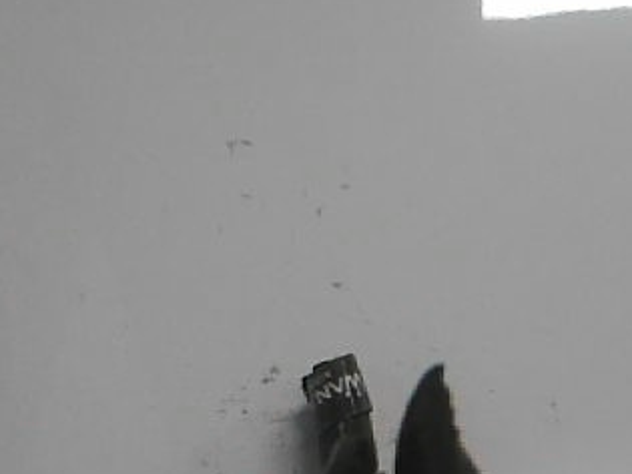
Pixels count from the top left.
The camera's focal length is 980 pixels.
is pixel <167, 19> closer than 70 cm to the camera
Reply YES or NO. YES
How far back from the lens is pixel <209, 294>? roughly 36.9 cm
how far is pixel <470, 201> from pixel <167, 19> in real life roughly 14.3 cm
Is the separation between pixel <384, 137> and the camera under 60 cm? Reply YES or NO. YES
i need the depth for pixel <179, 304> roughly 36.9 cm
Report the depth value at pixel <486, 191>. roughly 37.2 cm
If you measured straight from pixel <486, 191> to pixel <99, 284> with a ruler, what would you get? roughly 14.9 cm
